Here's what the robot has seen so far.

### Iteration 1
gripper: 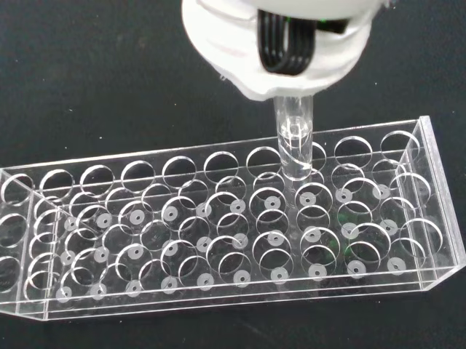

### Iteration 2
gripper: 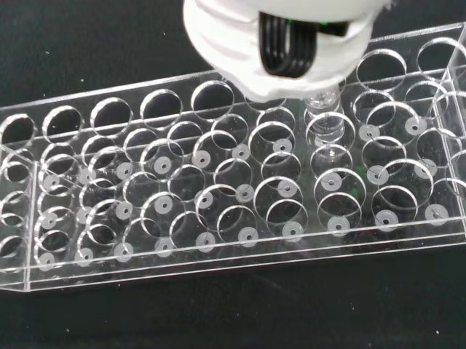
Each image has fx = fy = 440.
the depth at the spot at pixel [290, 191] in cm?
24.4
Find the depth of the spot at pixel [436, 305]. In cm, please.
21.7
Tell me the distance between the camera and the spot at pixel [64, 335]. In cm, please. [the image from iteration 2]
24.6
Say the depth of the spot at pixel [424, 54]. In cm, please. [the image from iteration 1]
33.9
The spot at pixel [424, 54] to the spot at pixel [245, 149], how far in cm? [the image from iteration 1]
17.1
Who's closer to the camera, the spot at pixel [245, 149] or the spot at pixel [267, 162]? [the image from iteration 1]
spot at pixel [245, 149]
